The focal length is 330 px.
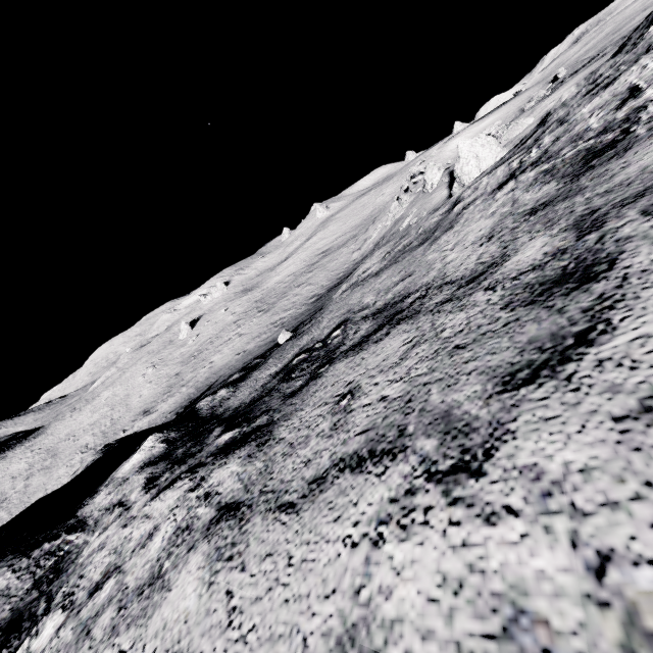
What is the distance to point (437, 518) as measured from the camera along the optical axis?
1.06 m

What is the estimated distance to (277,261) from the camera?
7194cm

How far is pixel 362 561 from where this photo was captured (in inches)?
43.9

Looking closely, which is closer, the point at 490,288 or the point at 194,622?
the point at 194,622

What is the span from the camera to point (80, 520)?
149 inches

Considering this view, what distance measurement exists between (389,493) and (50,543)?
14.2 feet

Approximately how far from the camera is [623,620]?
2.11ft

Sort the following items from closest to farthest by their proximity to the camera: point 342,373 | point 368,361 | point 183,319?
point 368,361 → point 342,373 → point 183,319

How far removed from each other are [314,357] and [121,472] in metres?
3.00

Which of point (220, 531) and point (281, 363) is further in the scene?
point (281, 363)

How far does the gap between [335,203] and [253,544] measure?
8278cm

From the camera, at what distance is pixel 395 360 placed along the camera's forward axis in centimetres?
216

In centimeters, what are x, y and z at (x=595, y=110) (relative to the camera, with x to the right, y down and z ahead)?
(254, -204, 308)

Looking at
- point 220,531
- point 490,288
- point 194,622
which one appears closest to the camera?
point 194,622

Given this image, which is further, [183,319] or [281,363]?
[183,319]

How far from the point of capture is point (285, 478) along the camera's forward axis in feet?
6.21

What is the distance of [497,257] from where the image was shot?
7.95 ft

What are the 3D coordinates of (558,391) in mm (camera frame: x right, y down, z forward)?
(807, 225, 1135)

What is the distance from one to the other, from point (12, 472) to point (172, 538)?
72945mm

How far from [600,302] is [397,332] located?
1.36m

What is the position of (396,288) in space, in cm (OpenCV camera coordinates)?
(79, -43, 371)

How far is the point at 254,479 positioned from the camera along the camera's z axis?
211cm

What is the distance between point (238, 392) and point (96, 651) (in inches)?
130
